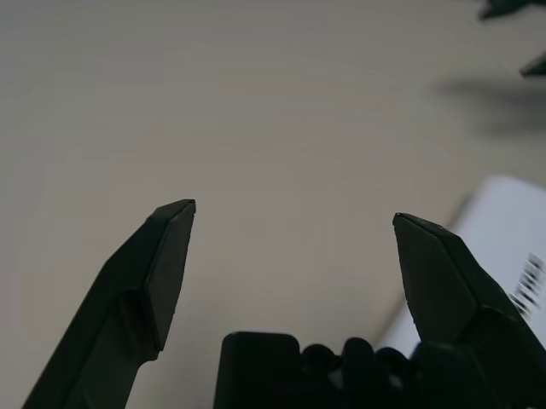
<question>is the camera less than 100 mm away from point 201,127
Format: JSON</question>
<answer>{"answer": false}</answer>
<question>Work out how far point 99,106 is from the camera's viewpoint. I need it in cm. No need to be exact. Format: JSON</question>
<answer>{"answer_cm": 39}</answer>
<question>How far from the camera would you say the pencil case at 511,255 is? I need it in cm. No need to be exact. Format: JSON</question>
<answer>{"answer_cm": 21}</answer>
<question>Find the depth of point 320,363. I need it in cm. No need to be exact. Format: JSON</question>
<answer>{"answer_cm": 6}</answer>
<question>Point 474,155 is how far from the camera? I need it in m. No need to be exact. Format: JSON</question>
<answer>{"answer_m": 0.28}</answer>
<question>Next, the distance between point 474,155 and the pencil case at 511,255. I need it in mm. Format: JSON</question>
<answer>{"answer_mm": 106}</answer>
